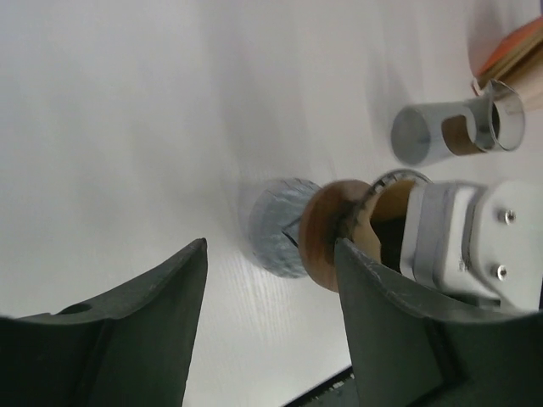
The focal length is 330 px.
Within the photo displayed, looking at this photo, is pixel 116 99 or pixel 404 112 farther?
pixel 404 112

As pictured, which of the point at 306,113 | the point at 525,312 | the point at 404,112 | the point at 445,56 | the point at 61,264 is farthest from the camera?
the point at 445,56

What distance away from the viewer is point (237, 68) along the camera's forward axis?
34.8cm

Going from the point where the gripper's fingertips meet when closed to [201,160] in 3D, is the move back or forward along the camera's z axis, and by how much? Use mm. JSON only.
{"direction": "forward", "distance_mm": 181}

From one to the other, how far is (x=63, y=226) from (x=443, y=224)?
0.939ft

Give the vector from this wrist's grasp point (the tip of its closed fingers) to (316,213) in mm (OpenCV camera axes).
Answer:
(37, -8, 112)

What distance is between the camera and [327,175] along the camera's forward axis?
15.83 inches

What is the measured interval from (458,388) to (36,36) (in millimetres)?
350

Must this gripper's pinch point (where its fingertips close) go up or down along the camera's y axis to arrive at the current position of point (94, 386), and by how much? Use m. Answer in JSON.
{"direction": "down", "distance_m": 0.017}

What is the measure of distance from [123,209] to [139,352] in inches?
9.72

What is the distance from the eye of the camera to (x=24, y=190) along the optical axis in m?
0.263

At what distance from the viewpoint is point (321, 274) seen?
10.12 inches

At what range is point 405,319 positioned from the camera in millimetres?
69

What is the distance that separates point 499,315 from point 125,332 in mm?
75

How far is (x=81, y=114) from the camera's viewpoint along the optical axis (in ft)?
0.923

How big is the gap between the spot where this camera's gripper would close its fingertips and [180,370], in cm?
6.4

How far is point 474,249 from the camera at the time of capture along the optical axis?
0.109m

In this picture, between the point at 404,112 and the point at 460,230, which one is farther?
the point at 404,112

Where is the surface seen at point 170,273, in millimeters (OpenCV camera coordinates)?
(-31, 22, 100)

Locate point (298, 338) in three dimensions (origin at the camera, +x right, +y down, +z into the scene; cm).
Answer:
(3.1, 16.3, 38.2)

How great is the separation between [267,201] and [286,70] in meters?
0.152

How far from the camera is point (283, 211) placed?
33.5 centimetres

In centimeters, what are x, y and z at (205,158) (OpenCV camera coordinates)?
(-6.7, -4.2, 33.2)

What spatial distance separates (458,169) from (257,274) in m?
0.376

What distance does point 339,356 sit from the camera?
411 mm

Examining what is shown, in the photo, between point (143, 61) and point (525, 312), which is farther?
point (143, 61)

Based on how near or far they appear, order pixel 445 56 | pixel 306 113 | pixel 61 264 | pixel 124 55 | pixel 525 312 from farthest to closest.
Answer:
1. pixel 445 56
2. pixel 306 113
3. pixel 124 55
4. pixel 61 264
5. pixel 525 312
